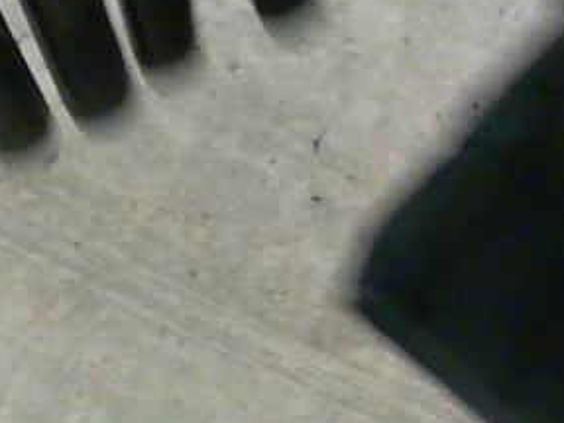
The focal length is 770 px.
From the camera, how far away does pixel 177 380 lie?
0.455 m

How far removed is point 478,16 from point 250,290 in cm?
26.4

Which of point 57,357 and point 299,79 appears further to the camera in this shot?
point 299,79

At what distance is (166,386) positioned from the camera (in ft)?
1.487

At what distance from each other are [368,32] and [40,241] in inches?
10.50

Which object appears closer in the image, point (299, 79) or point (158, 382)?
point (158, 382)

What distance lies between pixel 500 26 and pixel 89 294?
34.5 cm

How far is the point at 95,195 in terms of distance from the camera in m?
0.485

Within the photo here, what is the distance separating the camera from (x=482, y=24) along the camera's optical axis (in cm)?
56.2

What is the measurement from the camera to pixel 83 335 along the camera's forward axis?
1.497 ft

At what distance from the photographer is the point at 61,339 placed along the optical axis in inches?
17.88

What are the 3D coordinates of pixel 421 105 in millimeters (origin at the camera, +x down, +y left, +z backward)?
(-73, -95, -534)

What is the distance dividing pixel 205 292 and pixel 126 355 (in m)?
0.060

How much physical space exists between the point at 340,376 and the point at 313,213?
104 mm

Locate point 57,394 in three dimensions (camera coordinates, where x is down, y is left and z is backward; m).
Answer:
(0.106, 0.130, -0.444)

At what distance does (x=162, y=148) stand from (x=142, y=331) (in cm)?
12.0

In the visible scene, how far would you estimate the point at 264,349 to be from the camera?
0.468m

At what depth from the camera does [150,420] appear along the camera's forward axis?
446mm

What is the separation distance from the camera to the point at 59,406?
44.2 cm

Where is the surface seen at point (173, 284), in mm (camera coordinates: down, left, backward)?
(45, 67, -473)
